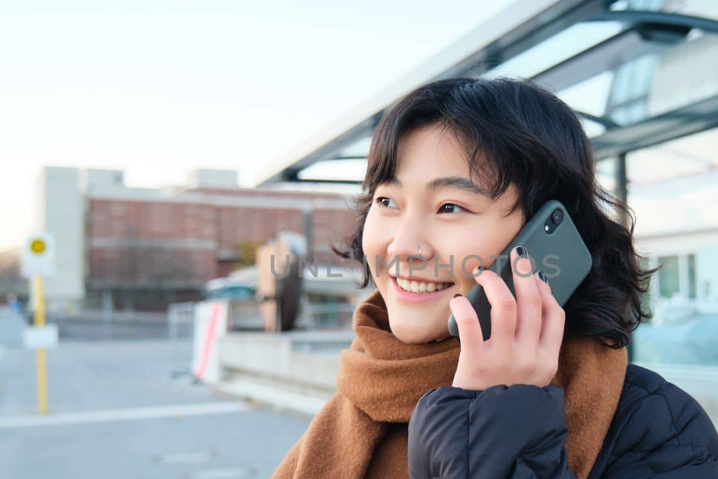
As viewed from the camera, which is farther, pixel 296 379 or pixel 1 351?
pixel 1 351

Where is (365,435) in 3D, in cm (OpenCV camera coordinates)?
(1, 35, 145)

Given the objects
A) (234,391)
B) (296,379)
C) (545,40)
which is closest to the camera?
(545,40)

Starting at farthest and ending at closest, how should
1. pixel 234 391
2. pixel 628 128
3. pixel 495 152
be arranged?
pixel 234 391 → pixel 628 128 → pixel 495 152

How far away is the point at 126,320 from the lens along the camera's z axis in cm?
4829

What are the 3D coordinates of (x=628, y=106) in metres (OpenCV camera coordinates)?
(1.65, -0.81, 4.86)

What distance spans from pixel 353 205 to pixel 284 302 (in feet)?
42.1

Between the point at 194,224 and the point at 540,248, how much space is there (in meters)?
80.5

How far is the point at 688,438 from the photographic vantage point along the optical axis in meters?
1.23

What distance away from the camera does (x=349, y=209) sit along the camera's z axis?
206 cm

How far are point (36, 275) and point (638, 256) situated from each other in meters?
11.3

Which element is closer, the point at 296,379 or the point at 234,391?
the point at 296,379

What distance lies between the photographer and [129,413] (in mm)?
11814

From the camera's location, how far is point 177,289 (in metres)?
79.6

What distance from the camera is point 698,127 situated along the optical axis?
4200 millimetres

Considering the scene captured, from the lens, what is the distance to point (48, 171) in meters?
79.8

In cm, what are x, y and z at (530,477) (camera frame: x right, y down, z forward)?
(24, 33, 111)

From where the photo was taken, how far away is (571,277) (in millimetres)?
1328

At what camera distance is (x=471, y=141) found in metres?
1.36

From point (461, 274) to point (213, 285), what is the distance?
1623 inches

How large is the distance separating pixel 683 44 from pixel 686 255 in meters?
1.45

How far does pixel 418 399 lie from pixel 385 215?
0.33 metres
